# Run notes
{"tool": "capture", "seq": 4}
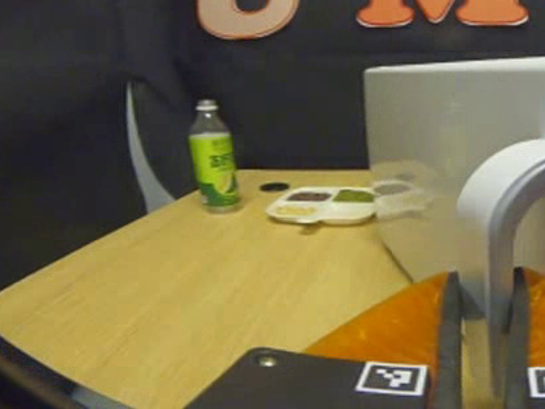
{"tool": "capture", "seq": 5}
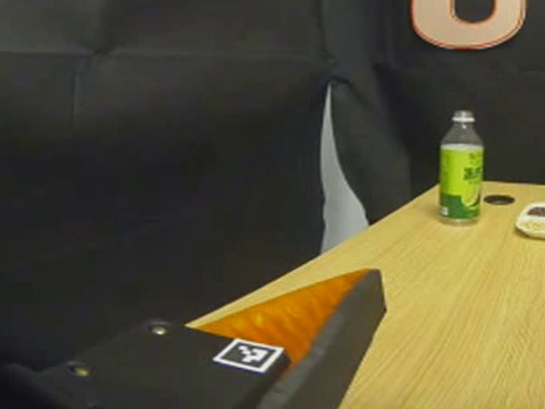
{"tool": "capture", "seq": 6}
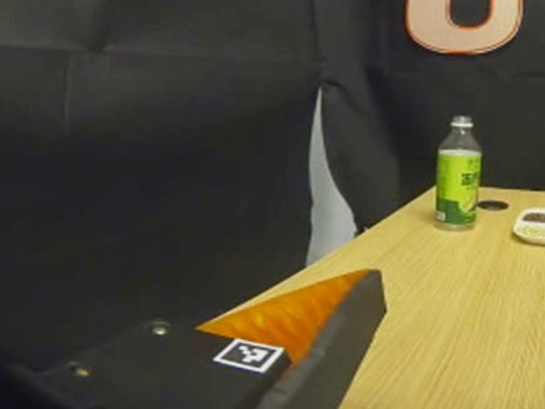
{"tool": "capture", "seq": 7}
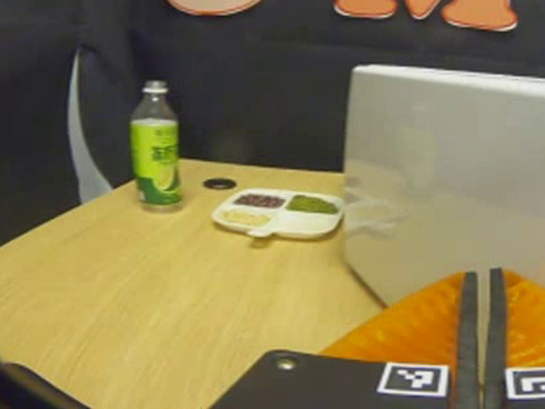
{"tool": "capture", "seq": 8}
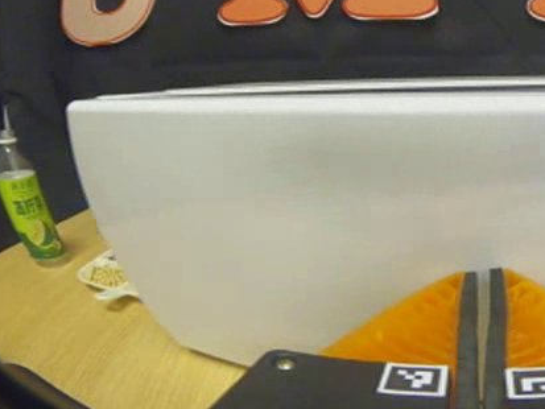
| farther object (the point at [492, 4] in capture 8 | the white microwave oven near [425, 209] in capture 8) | The point at [492, 4] in capture 8. |
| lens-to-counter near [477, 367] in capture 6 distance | 303 millimetres. |
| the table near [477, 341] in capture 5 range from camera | 331 millimetres. |
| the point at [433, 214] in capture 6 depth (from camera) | 706 millimetres. |
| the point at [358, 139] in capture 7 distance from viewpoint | 358 millimetres. |
